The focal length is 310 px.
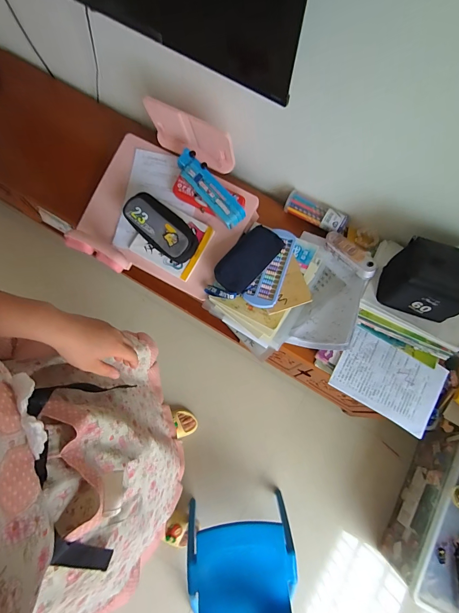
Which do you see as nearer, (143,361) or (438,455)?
(143,361)

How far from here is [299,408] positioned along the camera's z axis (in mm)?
1379

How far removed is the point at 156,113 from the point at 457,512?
147.7 centimetres

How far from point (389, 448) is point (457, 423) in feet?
0.949

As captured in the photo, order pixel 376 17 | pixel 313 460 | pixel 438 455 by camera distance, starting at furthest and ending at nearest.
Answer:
pixel 313 460 > pixel 438 455 > pixel 376 17

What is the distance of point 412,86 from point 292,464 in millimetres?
1430

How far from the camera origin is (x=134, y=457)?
45.9 centimetres

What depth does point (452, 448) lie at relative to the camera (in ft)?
3.277

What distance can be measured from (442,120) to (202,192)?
26.07 inches

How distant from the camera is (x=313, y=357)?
33.47 inches

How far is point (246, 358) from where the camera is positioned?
1361 mm

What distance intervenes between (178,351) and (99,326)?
3.223ft

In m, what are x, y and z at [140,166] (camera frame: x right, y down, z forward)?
(-0.261, -0.404, 0.971)

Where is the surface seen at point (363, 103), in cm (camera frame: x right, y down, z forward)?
(36.7, -54.2, 88.7)

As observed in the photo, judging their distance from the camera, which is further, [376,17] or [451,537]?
[451,537]

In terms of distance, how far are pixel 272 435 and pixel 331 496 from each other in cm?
36.1

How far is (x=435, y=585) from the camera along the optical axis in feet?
2.746

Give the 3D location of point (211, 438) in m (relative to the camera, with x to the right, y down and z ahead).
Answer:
(-0.075, 0.578, 1.284)

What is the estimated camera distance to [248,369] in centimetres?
137.0

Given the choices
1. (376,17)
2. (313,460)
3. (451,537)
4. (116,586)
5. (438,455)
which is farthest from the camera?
(313,460)

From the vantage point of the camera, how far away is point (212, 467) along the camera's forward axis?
47.52 inches

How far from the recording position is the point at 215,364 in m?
1.384

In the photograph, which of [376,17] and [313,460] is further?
[313,460]
